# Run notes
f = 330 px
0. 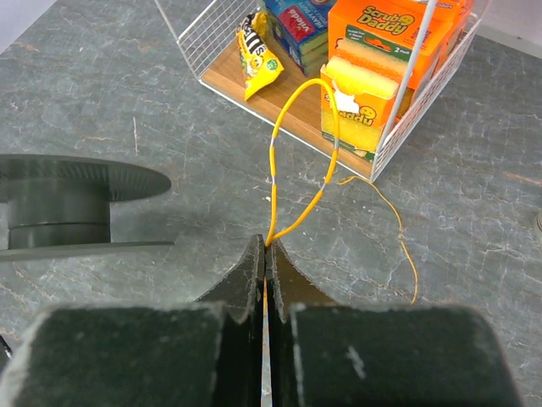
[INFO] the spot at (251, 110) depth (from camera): 18.2 inches.
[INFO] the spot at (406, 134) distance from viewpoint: 15.8 inches.
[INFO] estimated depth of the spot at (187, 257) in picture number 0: 16.3 inches.
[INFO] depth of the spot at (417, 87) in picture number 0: 12.4 inches.
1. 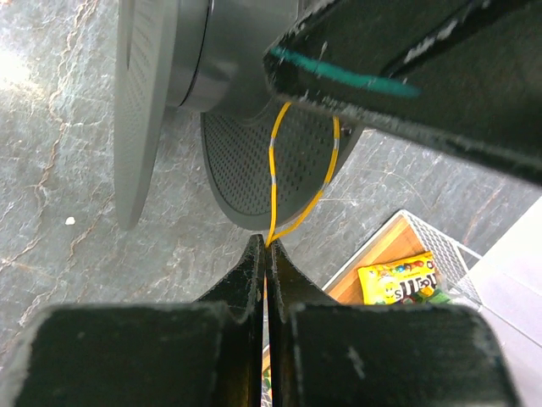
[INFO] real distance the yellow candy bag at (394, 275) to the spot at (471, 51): 16.4 inches.
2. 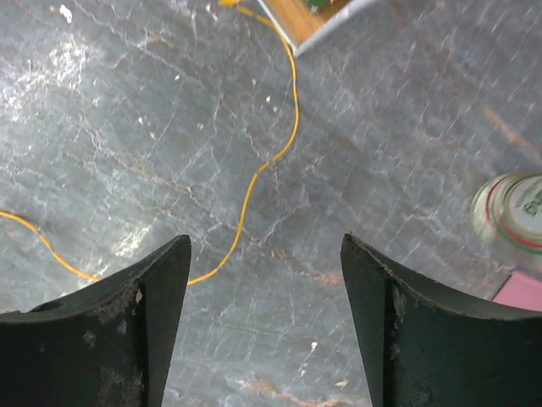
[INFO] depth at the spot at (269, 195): 8.7 inches.
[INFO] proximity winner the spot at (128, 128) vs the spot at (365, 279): The spot at (365, 279).
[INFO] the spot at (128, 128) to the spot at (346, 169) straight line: 5.6 inches.
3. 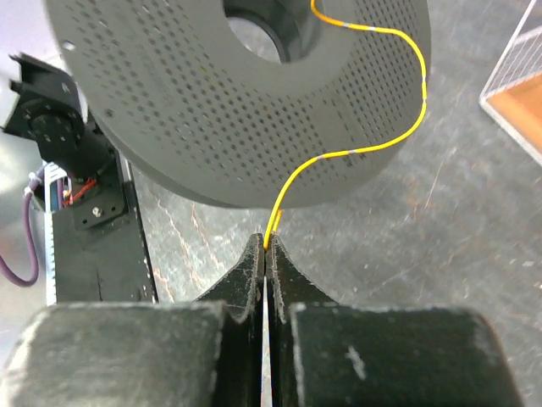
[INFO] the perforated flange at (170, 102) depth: 5.6 inches.
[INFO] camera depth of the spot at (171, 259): 15.0 inches.
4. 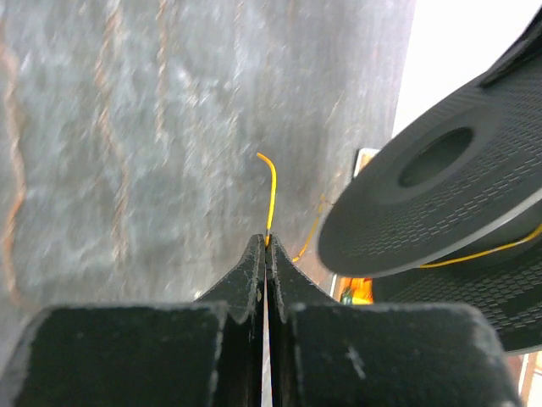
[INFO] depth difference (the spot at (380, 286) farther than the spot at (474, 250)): 2.2 inches.
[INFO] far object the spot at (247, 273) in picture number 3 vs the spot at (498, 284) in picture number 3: The spot at (498, 284) in picture number 3.
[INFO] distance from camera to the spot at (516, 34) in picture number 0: 17.0 inches.
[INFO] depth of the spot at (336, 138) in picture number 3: 6.7 inches.
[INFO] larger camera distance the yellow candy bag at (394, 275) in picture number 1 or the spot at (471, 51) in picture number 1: The yellow candy bag at (394, 275) in picture number 1.
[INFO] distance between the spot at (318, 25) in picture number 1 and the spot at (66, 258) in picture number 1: 11.3 inches.
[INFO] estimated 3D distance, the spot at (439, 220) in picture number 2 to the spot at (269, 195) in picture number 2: 5.4 inches.
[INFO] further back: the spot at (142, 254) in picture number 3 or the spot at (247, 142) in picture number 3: The spot at (142, 254) in picture number 3.
